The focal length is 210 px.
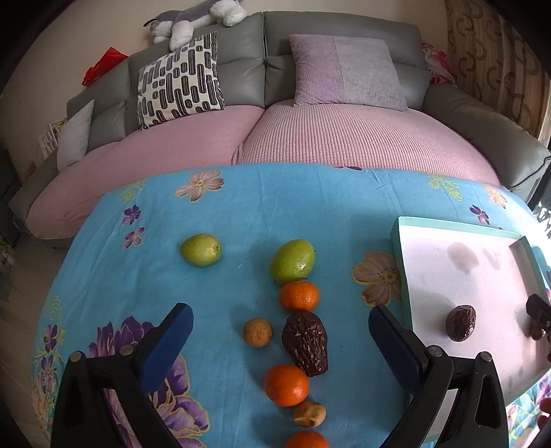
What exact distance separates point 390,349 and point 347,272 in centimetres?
13.5

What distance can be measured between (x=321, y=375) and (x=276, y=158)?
0.380 meters

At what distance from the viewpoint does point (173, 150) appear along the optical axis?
46.1 cm

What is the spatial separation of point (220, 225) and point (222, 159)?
246mm

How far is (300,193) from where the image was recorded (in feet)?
0.951

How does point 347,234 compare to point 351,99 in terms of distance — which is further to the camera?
point 351,99

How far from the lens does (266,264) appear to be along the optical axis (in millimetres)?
227

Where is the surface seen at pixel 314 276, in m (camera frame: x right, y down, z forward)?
(0.036, 0.034, 0.214)

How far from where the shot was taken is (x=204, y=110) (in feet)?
2.069

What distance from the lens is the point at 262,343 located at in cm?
16.3

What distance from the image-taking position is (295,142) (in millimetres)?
411

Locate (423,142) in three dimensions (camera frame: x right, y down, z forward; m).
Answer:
(0.348, -0.244, 0.382)

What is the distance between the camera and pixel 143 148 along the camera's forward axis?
0.508 metres

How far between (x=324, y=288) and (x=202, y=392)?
154 mm

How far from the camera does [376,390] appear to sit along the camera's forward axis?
0.438 feet

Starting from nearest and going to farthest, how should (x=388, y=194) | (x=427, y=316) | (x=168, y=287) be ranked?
(x=427, y=316) < (x=168, y=287) < (x=388, y=194)
